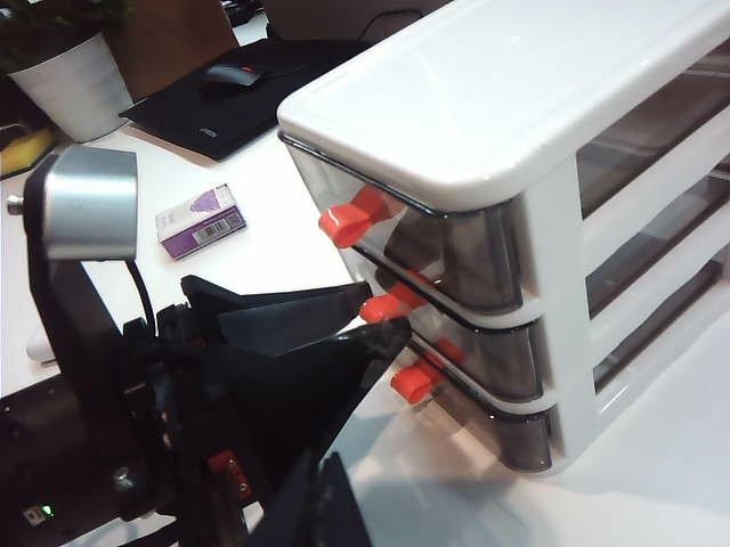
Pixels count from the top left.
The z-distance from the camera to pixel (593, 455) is 9.3 inches.
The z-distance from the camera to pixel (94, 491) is 6.7 inches.
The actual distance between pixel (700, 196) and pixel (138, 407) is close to 9.6 inches.
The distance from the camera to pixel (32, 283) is 5.7 inches.
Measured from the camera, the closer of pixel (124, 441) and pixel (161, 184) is pixel (124, 441).
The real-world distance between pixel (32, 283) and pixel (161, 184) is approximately 20.1 inches.
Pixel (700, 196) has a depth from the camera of 9.2 inches.
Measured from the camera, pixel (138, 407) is 6.5 inches away.
